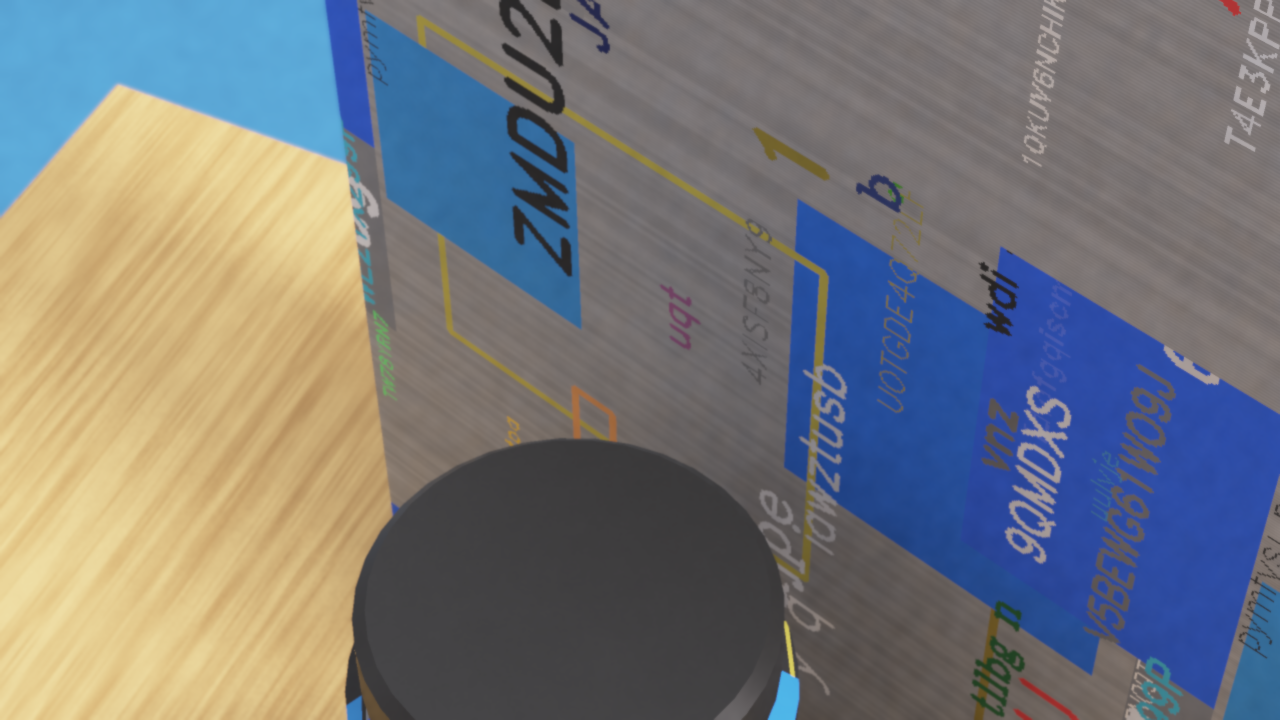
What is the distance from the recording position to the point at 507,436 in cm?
48.2

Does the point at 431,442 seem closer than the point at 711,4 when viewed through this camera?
No

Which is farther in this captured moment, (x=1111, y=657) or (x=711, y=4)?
(x=1111, y=657)

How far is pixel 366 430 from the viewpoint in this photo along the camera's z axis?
0.58 m

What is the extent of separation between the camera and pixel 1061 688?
15.85 inches

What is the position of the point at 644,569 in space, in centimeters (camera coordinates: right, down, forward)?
(0.1, 3.0, 37.7)

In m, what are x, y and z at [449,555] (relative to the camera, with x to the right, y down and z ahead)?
(-0.027, 0.028, 0.378)

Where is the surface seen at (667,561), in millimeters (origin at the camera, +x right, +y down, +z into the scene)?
(4, 28, 377)

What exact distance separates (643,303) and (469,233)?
0.04 m

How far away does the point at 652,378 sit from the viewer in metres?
0.43

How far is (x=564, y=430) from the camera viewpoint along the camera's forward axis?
0.47m

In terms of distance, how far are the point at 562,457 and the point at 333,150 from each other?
1512 millimetres

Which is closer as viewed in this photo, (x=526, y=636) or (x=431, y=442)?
(x=526, y=636)

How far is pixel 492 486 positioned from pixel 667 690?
4.3 cm

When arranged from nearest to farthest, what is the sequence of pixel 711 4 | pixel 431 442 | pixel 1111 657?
1. pixel 711 4
2. pixel 1111 657
3. pixel 431 442

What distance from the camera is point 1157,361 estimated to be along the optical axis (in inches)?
13.40

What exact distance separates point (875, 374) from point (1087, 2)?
0.09 m

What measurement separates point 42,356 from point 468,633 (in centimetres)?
25.5

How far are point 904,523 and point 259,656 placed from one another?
185mm

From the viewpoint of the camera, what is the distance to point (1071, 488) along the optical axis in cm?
37.0

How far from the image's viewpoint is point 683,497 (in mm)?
385

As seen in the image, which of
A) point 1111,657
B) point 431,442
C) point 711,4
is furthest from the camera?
point 431,442

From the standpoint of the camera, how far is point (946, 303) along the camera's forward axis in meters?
0.36
